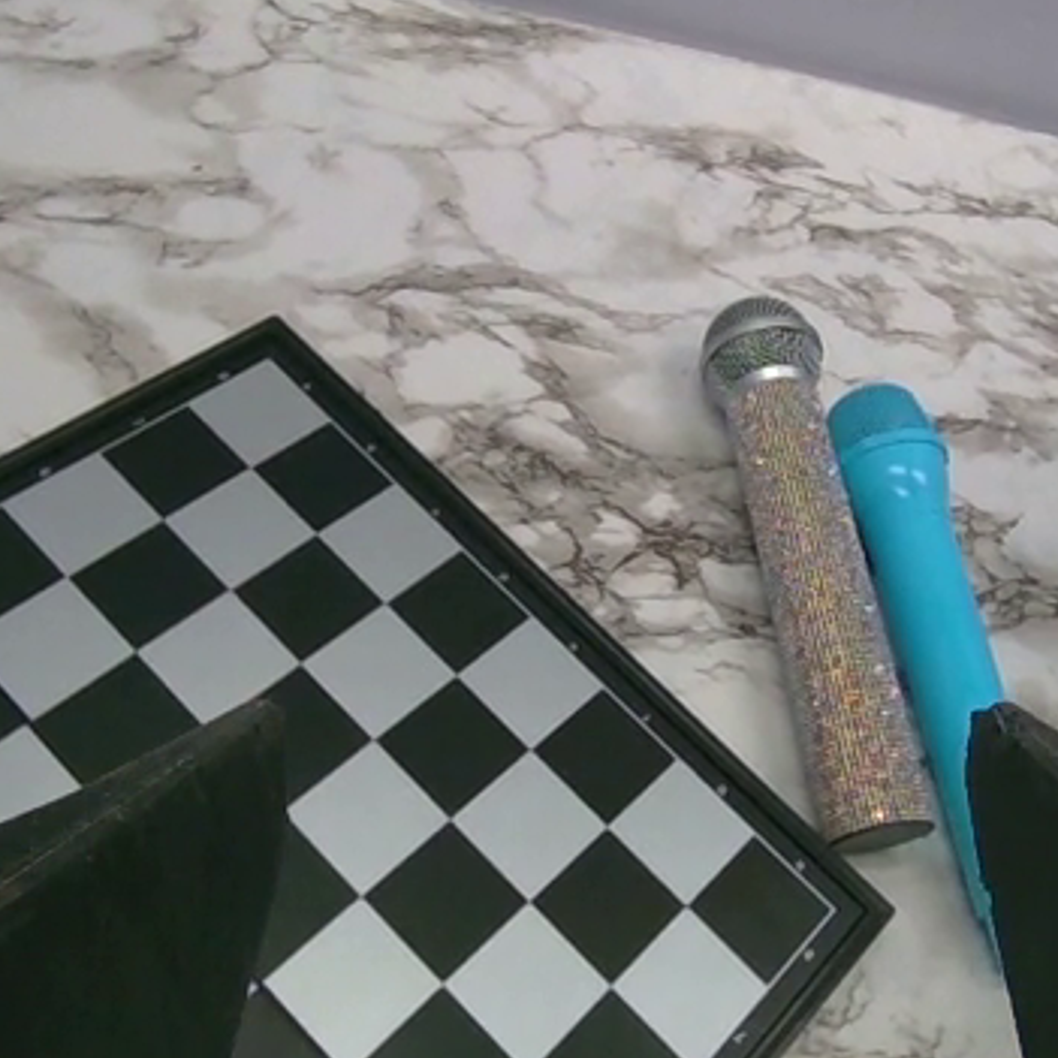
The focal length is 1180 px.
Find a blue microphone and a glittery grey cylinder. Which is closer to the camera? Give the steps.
Blue microphone: at (890, 447), depth ≈ 46.8 cm
Glittery grey cylinder: at (869, 785), depth ≈ 39.9 cm
Comparison: 39.9 < 46.8
Closer to the camera: glittery grey cylinder
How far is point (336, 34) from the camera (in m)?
0.573
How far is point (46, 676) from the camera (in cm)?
35.9
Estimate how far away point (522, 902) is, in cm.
36.1
